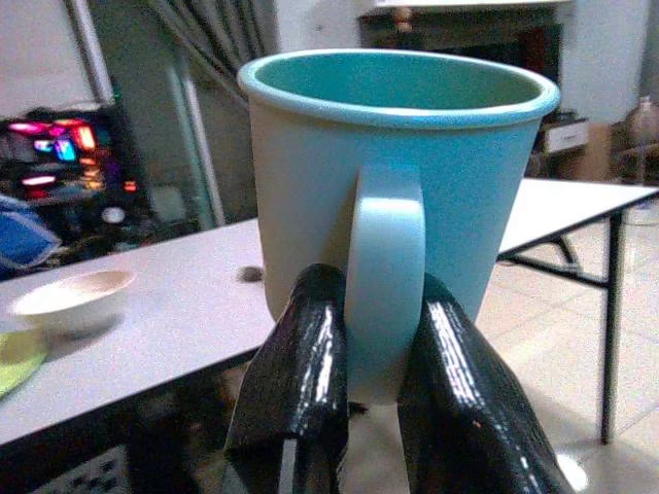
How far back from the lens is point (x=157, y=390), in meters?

0.447 m

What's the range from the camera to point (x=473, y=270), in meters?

0.110 m

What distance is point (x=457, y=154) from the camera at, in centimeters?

8.4 cm

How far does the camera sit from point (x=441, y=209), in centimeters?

9.2 cm

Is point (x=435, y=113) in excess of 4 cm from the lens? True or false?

true

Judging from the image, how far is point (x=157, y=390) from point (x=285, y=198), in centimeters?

42.1 cm

